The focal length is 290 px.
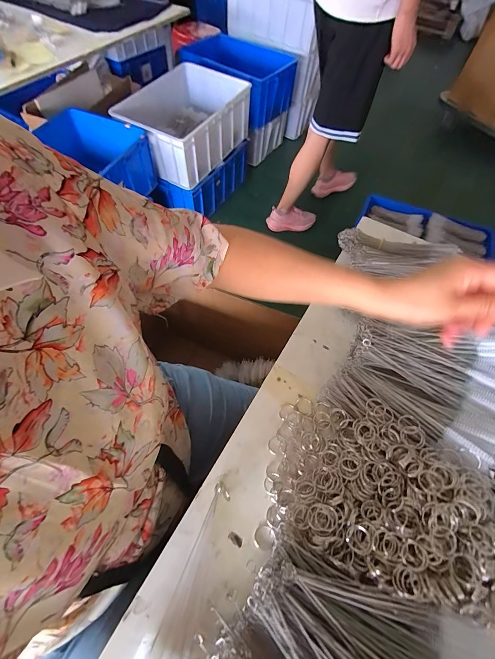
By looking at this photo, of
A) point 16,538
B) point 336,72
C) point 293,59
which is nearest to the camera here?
point 16,538

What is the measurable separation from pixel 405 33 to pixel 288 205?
865 millimetres

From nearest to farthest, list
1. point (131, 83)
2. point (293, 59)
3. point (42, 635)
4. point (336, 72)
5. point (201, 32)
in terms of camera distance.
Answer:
1. point (42, 635)
2. point (336, 72)
3. point (131, 83)
4. point (293, 59)
5. point (201, 32)

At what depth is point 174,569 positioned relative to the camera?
12.92 inches

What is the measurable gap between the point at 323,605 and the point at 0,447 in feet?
1.048

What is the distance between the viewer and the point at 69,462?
0.668 feet

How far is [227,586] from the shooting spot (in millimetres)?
318

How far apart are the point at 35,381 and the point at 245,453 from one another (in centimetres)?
27.6

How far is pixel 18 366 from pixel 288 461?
1.057 ft

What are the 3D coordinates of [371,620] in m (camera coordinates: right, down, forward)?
(0.120, 0.283, 0.279)

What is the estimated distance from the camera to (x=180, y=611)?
307 mm

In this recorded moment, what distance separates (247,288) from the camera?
0.380 meters

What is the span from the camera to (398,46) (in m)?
0.898

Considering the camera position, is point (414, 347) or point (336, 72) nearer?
point (414, 347)

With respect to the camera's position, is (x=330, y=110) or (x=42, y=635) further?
(x=330, y=110)

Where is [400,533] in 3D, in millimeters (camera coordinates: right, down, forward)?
(164, 218, 308)

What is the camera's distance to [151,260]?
0.290 metres

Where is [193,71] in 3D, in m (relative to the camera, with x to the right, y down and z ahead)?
(-0.276, -1.313, 1.461)

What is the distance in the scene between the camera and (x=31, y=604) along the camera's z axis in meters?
0.191

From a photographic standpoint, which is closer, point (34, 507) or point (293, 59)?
point (34, 507)

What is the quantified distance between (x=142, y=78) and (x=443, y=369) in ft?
9.229

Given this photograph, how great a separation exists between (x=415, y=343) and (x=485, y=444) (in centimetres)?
14.8

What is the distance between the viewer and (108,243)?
242 millimetres
